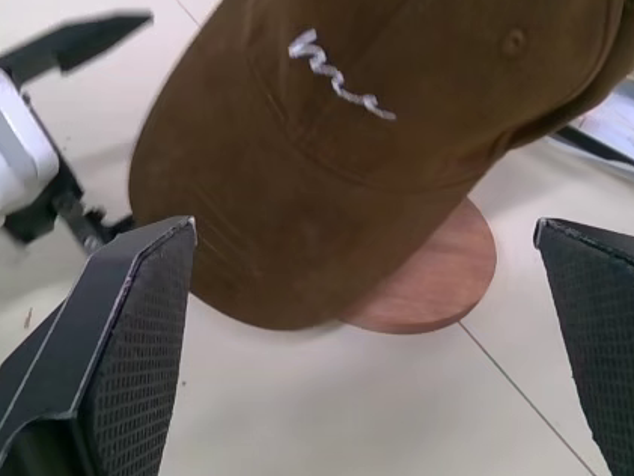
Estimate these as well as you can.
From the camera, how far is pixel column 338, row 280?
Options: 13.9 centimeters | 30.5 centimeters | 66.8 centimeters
30.5 centimeters
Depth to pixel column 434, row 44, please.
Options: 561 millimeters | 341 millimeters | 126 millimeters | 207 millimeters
207 millimeters
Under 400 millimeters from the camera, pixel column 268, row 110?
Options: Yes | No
Yes
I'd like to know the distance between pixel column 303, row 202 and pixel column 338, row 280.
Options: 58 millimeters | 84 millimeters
58 millimeters
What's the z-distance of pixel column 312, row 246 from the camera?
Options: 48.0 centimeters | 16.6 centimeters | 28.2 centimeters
28.2 centimeters
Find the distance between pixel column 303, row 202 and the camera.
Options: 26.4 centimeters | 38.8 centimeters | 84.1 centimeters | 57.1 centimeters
26.4 centimeters
